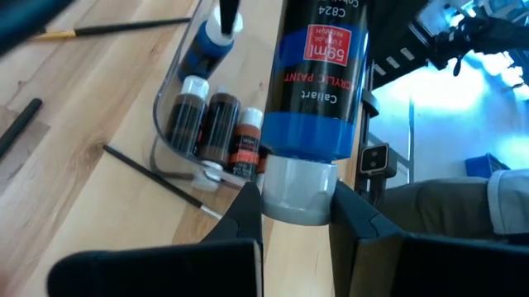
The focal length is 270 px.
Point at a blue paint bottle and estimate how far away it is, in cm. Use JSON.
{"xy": [212, 44], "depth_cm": 23.8}
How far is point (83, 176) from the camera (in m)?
0.226
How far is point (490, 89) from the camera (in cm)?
377.7
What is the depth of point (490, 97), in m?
3.675
